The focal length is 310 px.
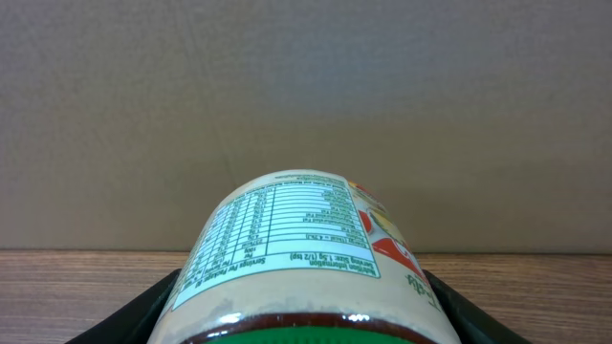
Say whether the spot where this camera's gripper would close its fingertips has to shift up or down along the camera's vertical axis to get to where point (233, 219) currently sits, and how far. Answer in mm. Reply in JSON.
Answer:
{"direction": "up", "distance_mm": 22}

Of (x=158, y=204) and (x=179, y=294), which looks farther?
(x=158, y=204)

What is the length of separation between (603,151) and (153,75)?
25.1 centimetres

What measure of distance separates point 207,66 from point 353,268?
0.137 metres

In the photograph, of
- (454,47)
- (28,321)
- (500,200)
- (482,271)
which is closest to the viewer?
(454,47)

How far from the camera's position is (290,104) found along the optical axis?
17.1cm

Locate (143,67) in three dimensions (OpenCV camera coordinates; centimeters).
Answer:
(-8.5, -5.6, 16.5)

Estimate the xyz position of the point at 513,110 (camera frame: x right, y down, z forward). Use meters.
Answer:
(0.109, -0.032, 0.160)

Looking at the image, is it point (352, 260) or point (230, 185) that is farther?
point (230, 185)

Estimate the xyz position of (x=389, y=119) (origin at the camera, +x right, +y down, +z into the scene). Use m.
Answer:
(0.048, -0.028, 0.172)

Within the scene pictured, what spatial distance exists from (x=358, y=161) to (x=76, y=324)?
257mm

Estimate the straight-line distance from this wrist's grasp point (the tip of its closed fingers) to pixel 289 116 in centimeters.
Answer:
10.5

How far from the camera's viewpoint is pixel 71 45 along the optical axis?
16.0cm

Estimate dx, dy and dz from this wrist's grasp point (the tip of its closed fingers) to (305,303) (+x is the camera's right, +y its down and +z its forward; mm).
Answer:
(1, -11, -40)

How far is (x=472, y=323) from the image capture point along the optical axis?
6.2cm

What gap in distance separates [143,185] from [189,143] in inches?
2.47

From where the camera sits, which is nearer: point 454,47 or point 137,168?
point 454,47

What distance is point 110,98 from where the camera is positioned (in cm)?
18.1

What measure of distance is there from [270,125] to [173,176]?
87mm

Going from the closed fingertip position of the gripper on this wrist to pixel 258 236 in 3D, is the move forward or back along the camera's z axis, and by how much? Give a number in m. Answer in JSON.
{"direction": "back", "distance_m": 0.024}

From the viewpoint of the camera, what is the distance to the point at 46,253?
0.307 meters

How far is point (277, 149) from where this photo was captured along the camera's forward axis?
19.4cm

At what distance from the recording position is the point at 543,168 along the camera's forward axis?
0.182 meters

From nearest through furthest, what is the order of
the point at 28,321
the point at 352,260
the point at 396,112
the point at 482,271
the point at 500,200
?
the point at 352,260, the point at 396,112, the point at 500,200, the point at 482,271, the point at 28,321

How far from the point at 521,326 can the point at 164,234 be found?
0.277 m

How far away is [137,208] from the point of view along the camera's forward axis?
0.819 feet

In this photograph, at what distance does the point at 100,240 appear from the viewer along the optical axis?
0.288 meters
